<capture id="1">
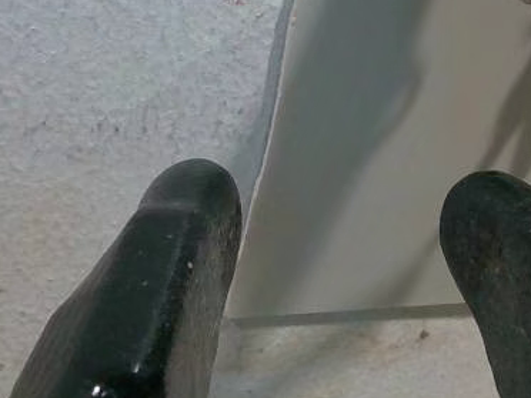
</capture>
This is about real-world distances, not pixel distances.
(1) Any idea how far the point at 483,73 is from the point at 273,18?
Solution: 72 millimeters
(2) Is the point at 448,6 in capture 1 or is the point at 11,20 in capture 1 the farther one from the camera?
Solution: the point at 448,6 in capture 1
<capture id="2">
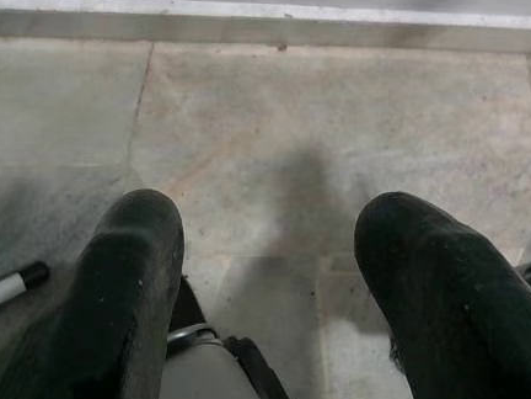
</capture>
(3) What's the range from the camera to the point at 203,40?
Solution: 679 millimeters
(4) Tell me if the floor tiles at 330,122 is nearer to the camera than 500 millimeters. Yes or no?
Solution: no
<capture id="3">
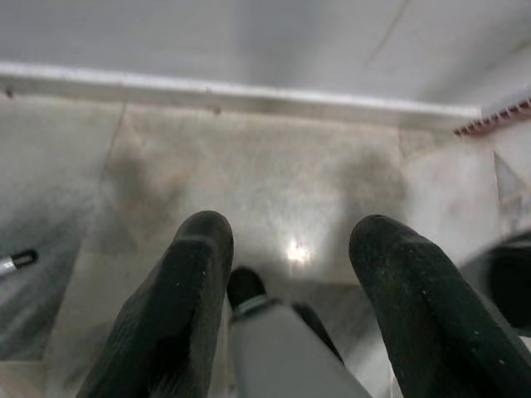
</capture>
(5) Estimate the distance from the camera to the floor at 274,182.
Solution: 674 millimeters
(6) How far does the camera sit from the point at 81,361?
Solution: 599 millimeters
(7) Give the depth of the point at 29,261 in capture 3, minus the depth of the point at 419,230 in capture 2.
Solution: 515 millimeters
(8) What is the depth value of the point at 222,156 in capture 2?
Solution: 674 millimeters
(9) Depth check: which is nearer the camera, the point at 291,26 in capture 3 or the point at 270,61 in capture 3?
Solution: the point at 291,26 in capture 3
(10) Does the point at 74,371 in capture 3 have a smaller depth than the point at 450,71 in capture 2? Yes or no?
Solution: yes
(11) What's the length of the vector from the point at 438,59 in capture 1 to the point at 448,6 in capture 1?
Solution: 16 millimeters
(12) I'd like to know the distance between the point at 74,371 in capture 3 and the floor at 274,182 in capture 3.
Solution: 499 millimeters
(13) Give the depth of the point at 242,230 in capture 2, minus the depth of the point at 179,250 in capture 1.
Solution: 601 millimeters
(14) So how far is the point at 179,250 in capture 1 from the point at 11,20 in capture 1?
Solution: 93 millimeters
